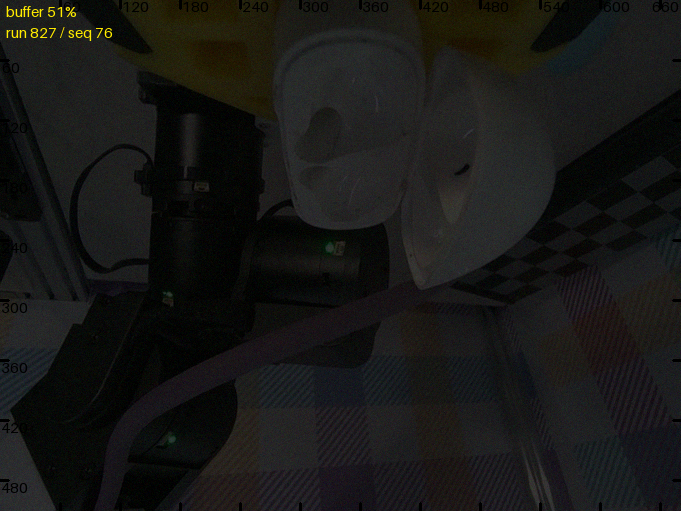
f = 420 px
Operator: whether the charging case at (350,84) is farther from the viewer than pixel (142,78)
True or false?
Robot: False.
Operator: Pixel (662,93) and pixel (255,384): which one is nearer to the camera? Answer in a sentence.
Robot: It's pixel (662,93).
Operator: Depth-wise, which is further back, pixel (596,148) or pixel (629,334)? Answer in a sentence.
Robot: The farther one is pixel (629,334).
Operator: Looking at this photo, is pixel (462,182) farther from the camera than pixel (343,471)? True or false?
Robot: False.
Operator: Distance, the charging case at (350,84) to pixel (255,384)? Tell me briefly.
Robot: Straight line: 66.1 centimetres.
